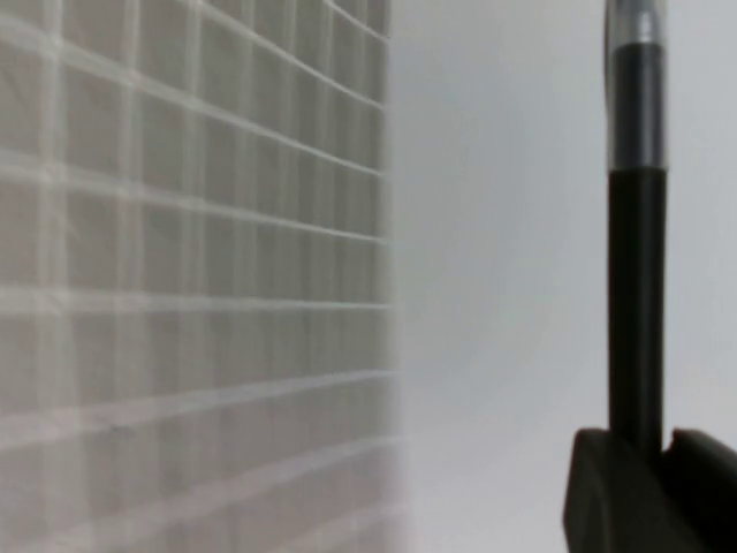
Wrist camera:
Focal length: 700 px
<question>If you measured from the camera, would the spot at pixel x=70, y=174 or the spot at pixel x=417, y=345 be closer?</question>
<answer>The spot at pixel x=70, y=174</answer>
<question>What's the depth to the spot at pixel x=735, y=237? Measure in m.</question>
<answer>About 0.38 meters</answer>
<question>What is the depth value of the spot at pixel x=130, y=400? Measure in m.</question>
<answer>About 0.30 meters</answer>
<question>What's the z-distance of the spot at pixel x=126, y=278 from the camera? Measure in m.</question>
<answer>About 0.30 meters</answer>
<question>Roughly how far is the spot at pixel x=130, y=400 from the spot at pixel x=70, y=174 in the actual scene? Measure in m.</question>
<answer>About 0.10 meters</answer>
